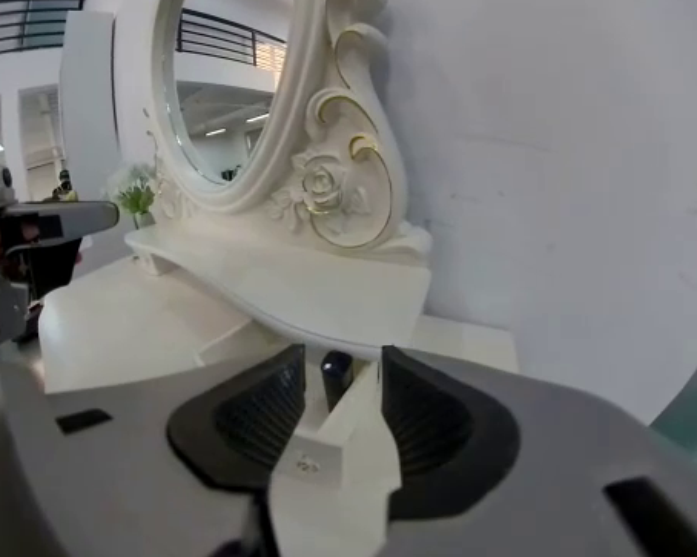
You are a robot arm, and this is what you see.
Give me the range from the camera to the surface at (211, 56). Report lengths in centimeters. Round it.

Approx. 249 cm

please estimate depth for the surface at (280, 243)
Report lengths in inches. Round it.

Approx. 14 in

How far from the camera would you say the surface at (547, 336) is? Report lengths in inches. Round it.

Approx. 10 in

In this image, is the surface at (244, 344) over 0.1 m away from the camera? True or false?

True

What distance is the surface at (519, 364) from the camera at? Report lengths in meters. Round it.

Approx. 0.30 m

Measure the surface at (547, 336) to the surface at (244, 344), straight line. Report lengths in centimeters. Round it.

Approx. 38 cm

